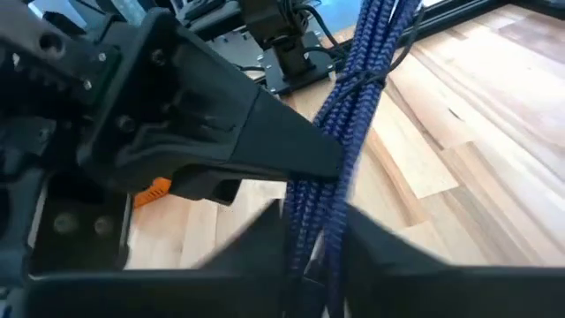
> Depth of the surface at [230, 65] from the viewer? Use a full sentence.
The distance from the camera to the surface at [230, 65] is 0.099 m.
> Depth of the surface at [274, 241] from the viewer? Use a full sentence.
The distance from the camera to the surface at [274, 241] is 0.071 m.
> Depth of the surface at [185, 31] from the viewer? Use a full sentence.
The distance from the camera to the surface at [185, 31] is 0.099 m.
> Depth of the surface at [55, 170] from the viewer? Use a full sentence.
The distance from the camera to the surface at [55, 170] is 0.093 m.
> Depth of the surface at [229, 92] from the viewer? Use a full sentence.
The distance from the camera to the surface at [229, 92] is 0.098 m.
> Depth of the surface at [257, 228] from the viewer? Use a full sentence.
The distance from the camera to the surface at [257, 228] is 0.078 m.
